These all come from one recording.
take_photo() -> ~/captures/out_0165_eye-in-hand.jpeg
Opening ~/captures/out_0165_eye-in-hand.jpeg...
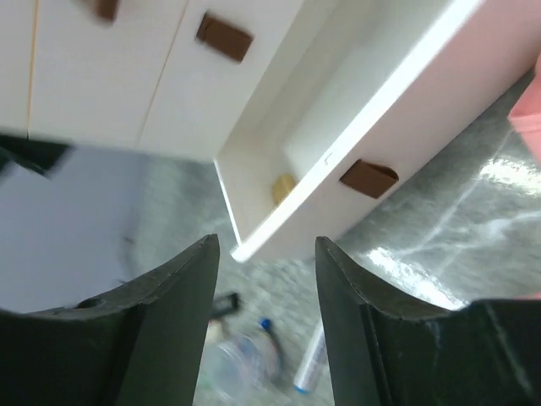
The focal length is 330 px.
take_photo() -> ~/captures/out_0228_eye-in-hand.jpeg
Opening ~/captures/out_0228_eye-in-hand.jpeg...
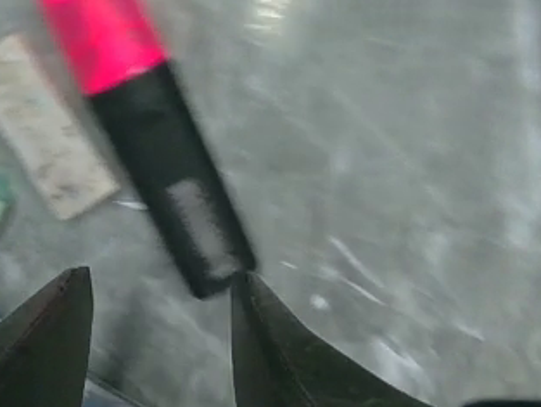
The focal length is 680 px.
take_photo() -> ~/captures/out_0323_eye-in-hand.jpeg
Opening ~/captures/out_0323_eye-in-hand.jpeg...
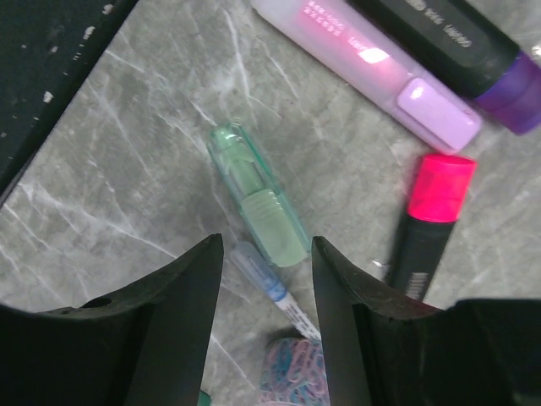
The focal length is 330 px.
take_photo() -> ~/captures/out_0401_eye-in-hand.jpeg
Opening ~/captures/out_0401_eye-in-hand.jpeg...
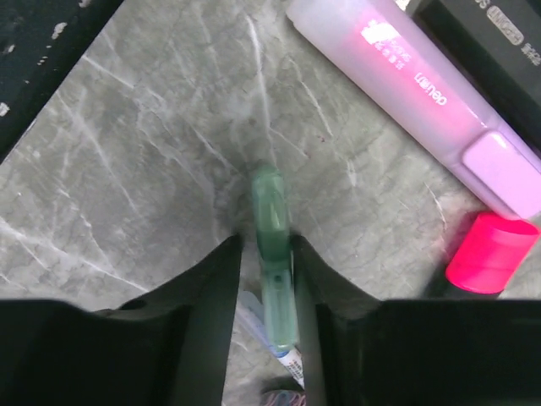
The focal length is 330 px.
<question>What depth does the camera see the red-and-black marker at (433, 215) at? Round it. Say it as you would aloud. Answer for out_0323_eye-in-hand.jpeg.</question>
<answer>seventeen centimetres</answer>
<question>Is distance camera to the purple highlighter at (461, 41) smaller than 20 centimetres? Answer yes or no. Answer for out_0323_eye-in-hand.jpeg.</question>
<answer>yes</answer>
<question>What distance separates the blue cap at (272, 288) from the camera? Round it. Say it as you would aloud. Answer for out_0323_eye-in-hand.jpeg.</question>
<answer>twenty centimetres</answer>
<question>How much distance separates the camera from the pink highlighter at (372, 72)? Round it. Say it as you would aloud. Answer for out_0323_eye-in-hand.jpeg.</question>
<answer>fourteen centimetres</answer>
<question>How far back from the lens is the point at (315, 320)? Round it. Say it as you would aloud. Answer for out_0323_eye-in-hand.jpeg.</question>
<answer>twenty-three centimetres</answer>
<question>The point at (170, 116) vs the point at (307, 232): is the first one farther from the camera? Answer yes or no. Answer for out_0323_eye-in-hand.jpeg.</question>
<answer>no</answer>
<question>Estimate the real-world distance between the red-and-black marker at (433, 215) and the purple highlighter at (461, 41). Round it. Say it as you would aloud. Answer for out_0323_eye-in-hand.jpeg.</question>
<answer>eight centimetres</answer>
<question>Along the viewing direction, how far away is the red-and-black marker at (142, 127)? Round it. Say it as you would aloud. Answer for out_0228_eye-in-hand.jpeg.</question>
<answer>nineteen centimetres</answer>
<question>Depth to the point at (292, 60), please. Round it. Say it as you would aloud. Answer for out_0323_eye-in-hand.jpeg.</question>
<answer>fifteen centimetres</answer>
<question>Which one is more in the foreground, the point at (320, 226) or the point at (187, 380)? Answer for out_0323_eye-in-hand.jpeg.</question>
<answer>the point at (187, 380)</answer>
